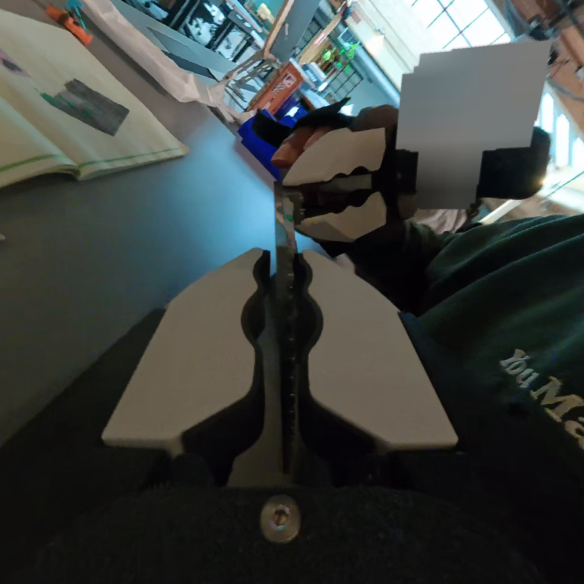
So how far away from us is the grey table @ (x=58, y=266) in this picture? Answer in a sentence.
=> The range from the camera to the grey table @ (x=58, y=266) is 19.2 centimetres.
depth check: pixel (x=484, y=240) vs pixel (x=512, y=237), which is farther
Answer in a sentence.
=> Between pixel (x=484, y=240) and pixel (x=512, y=237), the more distant from the lens is pixel (x=484, y=240).
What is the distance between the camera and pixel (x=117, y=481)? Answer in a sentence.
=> The distance from the camera to pixel (x=117, y=481) is 5.7 centimetres.
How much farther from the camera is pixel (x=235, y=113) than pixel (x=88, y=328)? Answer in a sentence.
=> Pixel (x=235, y=113) sits deeper in the scene than pixel (x=88, y=328), by 67.1 centimetres.
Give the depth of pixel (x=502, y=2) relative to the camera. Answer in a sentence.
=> The estimated depth of pixel (x=502, y=2) from the camera is 387.0 centimetres.
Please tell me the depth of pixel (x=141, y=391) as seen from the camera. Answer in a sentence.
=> The camera sees pixel (x=141, y=391) at a depth of 7.2 centimetres.
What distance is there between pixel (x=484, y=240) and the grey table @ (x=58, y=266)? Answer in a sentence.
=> The grey table @ (x=58, y=266) lies at a distance from pixel (x=484, y=240) of about 40.0 centimetres.
